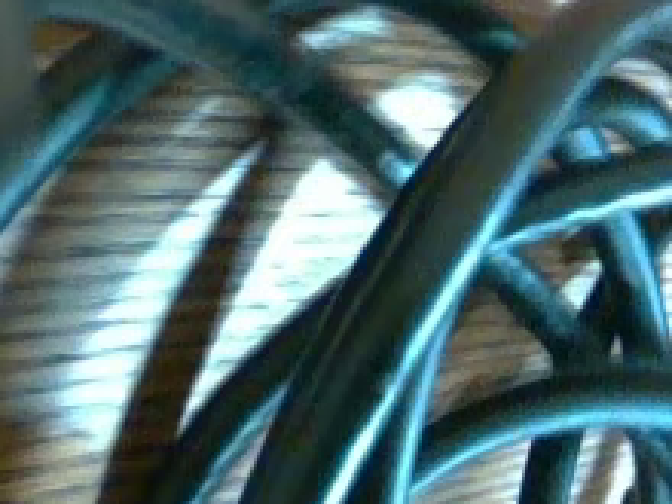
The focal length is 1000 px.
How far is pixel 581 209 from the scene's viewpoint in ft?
0.307

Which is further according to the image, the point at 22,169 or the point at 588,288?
the point at 588,288

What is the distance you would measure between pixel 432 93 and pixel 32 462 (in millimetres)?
55

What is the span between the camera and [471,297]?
0.120 metres

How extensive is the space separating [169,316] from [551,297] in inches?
1.79

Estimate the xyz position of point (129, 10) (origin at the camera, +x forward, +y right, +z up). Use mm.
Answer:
(72, -15, 17)

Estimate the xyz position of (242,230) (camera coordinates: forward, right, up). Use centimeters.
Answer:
(9.4, -0.9, 0.2)

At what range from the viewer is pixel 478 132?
0.248 feet

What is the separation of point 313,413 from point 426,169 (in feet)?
0.066

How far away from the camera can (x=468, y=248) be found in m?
0.074

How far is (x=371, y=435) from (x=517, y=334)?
58 millimetres

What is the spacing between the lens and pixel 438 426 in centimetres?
10.6

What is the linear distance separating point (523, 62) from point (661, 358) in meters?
0.054

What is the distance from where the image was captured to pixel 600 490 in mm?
155

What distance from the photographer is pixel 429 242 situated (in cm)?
7.4

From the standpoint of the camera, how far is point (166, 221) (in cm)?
8.8

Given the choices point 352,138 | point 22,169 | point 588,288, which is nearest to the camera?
point 22,169

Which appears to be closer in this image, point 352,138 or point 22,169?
point 22,169

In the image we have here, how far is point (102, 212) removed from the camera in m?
0.083

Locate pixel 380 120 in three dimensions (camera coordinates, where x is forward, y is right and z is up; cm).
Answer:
(9.5, 0.4, 1.2)

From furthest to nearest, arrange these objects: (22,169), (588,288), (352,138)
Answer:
(588,288)
(352,138)
(22,169)

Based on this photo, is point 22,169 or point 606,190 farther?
point 606,190
